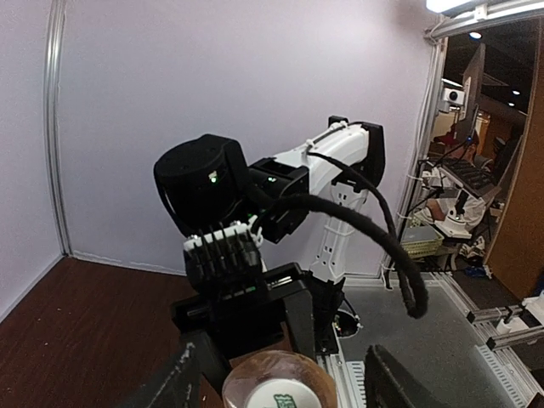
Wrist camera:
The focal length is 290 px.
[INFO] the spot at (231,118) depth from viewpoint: 0.652 m
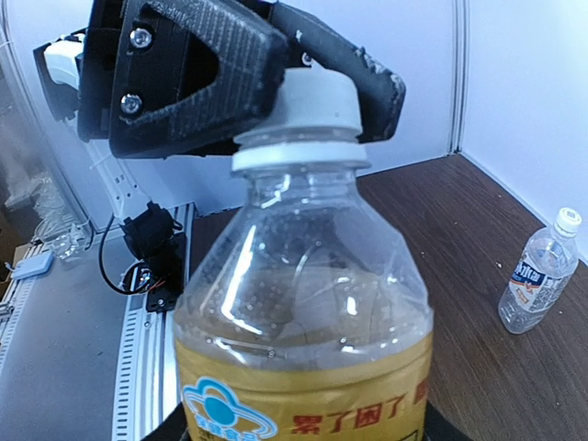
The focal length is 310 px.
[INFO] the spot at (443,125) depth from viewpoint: 0.753 m
